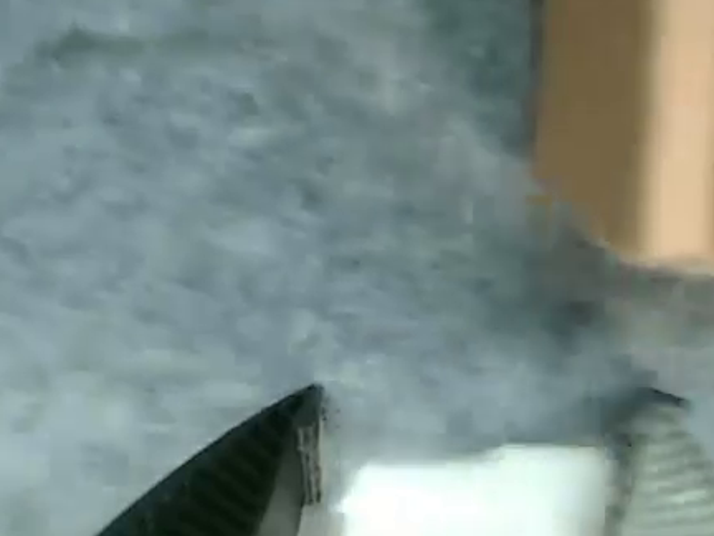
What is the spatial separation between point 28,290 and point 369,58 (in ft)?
0.198

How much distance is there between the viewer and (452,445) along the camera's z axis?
119 mm

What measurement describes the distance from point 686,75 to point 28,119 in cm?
8.2

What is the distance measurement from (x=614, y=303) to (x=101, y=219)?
0.248ft

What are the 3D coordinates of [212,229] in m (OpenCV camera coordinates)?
(-0.021, -0.006, 0.108)

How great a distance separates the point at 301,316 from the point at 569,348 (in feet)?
0.134

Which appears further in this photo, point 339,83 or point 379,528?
point 379,528

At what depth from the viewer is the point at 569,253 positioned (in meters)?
0.108

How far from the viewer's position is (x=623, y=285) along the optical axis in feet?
0.361

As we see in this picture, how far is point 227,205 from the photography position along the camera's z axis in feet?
0.349

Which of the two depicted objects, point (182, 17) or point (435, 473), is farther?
point (435, 473)

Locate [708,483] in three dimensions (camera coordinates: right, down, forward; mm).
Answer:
(47, 29, 100)

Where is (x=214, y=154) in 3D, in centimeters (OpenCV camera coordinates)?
(-2.0, -1.6, 10.4)

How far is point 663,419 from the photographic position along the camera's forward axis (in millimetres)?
114

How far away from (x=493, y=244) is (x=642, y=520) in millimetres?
41

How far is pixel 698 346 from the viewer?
113 mm

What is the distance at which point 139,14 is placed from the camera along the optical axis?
0.322ft

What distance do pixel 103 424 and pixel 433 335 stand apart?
0.055 m

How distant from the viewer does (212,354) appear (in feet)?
0.374

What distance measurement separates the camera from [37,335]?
0.113 metres
